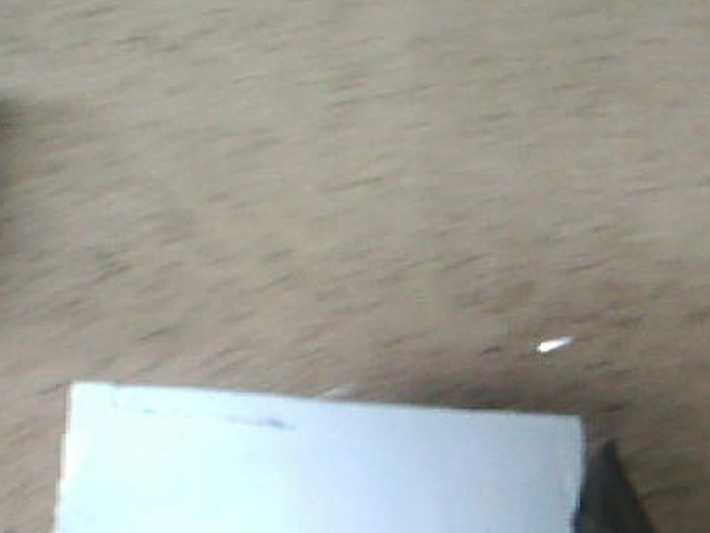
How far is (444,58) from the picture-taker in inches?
10.20

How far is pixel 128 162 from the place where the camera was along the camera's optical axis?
261mm

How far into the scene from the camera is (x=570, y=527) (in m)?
0.110

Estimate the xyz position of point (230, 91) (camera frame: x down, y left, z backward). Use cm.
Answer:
(-4.5, 3.2, -26.4)

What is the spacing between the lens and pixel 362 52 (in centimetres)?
26.2

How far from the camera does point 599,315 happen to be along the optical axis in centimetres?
23.6

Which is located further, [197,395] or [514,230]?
[514,230]

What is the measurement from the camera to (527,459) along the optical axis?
11.4 cm

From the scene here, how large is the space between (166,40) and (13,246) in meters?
0.068

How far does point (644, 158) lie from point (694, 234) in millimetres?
21

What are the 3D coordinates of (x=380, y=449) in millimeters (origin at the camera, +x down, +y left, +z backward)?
(21, -3, -115)

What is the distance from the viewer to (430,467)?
0.114 metres

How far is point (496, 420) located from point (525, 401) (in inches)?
4.67

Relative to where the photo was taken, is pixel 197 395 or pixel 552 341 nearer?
pixel 197 395

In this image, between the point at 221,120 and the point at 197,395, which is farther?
the point at 221,120

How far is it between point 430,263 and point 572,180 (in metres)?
0.038

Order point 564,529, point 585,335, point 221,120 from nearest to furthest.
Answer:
point 564,529, point 585,335, point 221,120

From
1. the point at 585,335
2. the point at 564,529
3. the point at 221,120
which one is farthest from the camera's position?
the point at 221,120

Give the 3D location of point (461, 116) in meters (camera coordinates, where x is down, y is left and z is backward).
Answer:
(-0.036, -0.026, -0.254)

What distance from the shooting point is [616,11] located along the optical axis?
25.7 cm

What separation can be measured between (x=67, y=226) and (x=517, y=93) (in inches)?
4.61

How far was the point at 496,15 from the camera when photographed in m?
0.261

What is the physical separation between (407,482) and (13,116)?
0.194 m
